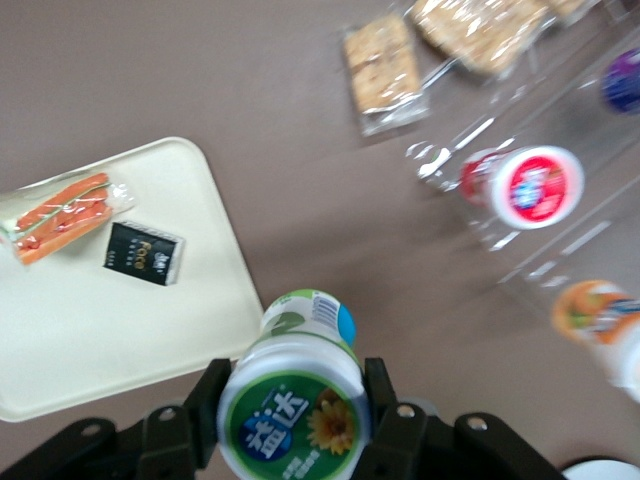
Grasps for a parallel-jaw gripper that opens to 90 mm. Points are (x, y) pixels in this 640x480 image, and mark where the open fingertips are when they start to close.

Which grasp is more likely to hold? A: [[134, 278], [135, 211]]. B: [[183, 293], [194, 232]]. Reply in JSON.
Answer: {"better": "A", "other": "slips"}

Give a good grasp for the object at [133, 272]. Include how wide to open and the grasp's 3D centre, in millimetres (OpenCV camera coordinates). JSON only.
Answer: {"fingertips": [[136, 281], [156, 216]], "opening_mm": 84, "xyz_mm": [-203, 10, 437]}

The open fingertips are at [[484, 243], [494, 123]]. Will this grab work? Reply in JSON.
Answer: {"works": true}

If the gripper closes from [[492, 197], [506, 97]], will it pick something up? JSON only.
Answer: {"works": false, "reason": "finger_hits_object"}

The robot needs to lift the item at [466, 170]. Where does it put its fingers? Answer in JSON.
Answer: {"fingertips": [[501, 234], [530, 132]]}

